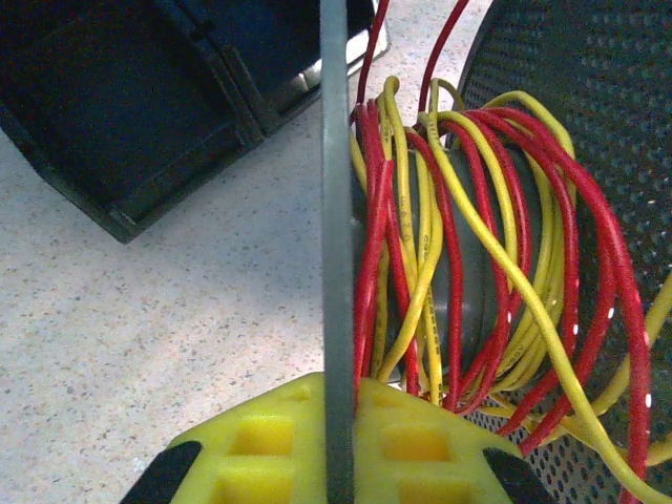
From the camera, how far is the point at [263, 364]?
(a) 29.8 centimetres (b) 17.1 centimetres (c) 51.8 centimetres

a

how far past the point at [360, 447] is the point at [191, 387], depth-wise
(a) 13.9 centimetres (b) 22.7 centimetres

b

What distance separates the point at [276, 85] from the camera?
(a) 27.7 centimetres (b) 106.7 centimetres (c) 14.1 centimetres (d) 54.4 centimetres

a

